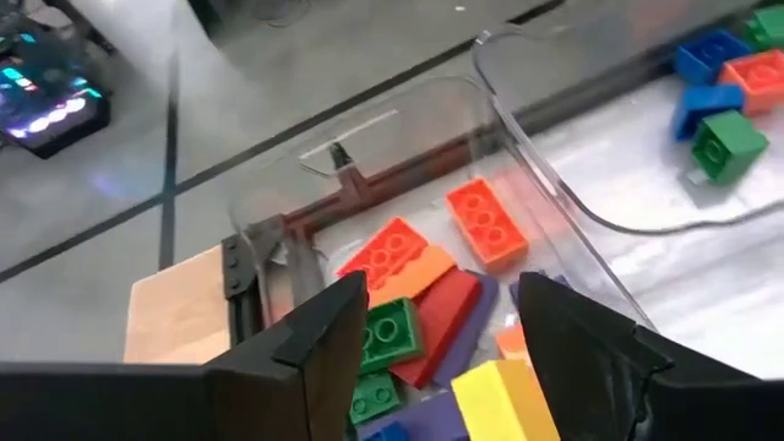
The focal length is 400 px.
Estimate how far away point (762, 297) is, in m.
0.228
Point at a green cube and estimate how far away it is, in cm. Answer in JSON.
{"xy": [730, 142], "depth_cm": 24.4}
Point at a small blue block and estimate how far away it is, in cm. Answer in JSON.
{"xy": [703, 54], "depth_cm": 29.9}
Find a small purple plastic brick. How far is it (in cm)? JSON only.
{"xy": [456, 361], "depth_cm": 24.5}
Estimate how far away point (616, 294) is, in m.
0.253
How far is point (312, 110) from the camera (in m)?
1.933
